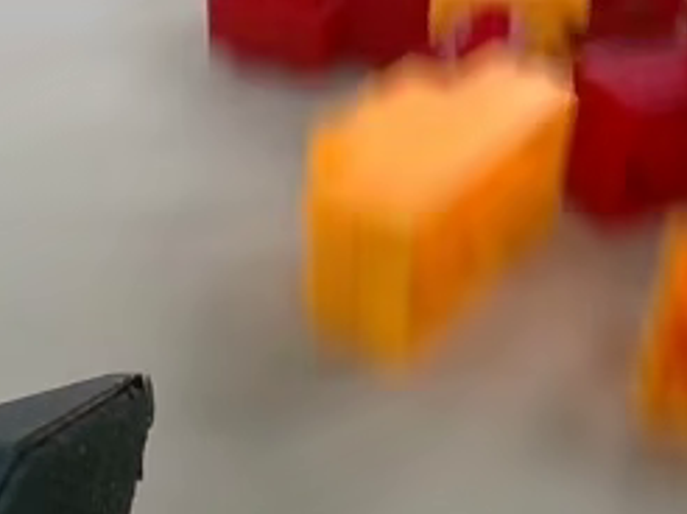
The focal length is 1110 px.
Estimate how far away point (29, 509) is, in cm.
7.3
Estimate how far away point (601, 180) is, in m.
0.21
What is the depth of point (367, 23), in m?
0.26
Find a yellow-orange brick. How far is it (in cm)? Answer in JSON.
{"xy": [431, 191], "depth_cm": 17.0}
